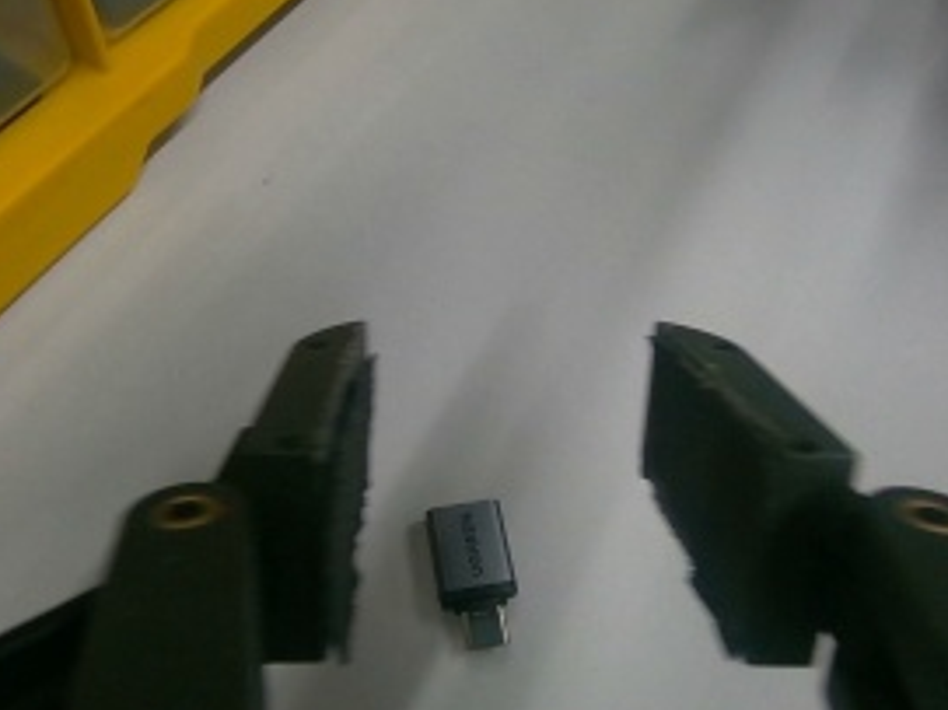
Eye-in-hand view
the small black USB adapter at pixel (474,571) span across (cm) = 1.4
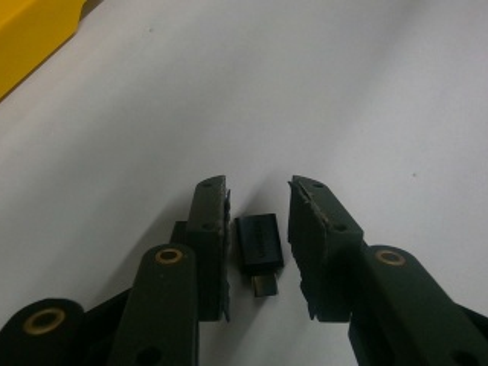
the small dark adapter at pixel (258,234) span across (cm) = 1.3
